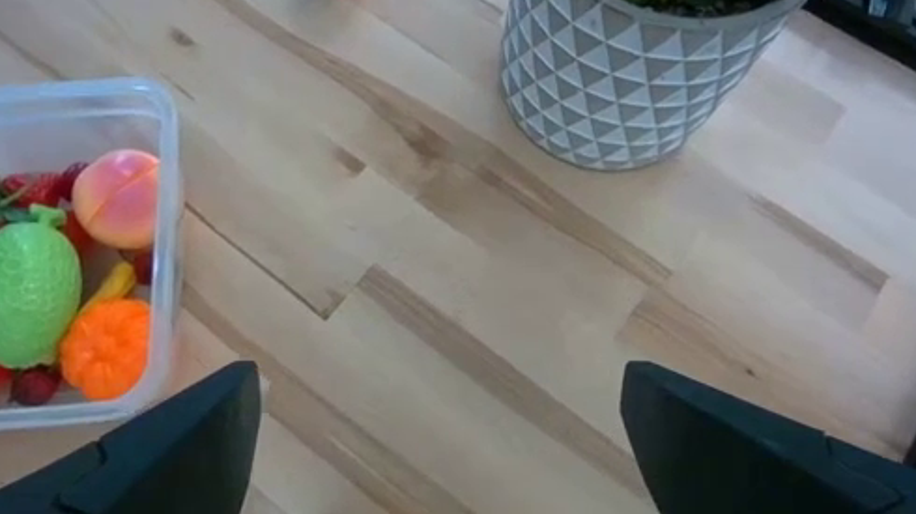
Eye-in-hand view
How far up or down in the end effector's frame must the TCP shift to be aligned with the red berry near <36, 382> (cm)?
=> down 9.7 centimeters
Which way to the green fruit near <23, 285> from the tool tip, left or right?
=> left
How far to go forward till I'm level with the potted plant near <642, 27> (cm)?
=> around 18.4 centimeters
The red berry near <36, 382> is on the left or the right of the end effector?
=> left
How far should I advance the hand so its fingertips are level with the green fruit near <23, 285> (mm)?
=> around 168 millimeters
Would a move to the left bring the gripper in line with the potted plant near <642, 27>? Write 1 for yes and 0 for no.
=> 0
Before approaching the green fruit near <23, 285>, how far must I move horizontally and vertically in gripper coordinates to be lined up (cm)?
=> left 18.8 centimeters, down 4.4 centimeters
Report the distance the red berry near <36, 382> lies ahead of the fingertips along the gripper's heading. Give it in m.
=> around 0.171 meters
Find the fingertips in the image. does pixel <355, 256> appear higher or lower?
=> higher
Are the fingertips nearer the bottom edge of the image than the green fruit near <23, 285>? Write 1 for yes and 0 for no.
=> 1
